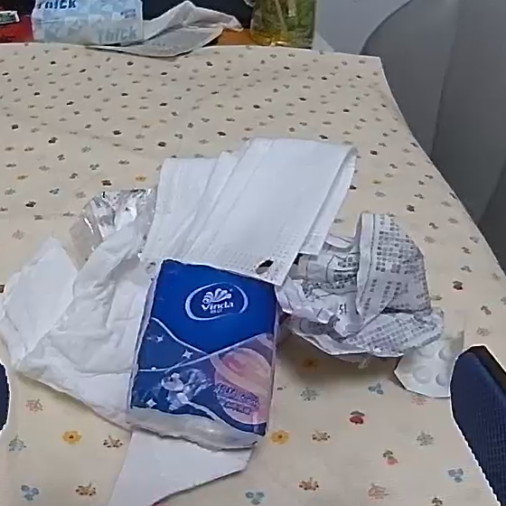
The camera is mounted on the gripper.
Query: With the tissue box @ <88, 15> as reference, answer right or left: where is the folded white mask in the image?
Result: right
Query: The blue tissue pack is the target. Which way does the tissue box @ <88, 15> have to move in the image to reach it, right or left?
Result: right
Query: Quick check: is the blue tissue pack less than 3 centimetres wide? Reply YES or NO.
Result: NO
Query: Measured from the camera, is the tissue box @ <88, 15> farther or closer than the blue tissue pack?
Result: farther
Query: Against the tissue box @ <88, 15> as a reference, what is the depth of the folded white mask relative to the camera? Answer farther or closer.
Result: closer
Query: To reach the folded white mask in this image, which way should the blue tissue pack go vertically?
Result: up
